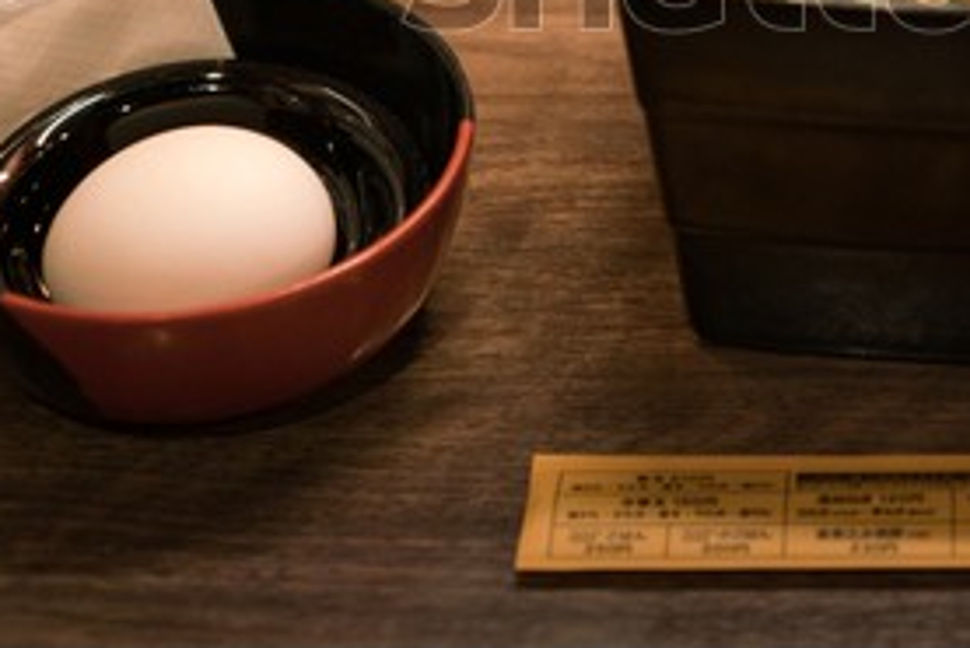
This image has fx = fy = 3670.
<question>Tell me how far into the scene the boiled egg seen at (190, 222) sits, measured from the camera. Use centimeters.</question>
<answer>66.1</answer>
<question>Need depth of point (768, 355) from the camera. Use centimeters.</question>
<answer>70.3</answer>
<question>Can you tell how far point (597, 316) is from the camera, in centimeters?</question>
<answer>71.6</answer>
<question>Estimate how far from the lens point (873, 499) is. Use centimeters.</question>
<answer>66.8</answer>
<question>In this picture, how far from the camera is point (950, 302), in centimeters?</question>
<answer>68.6</answer>
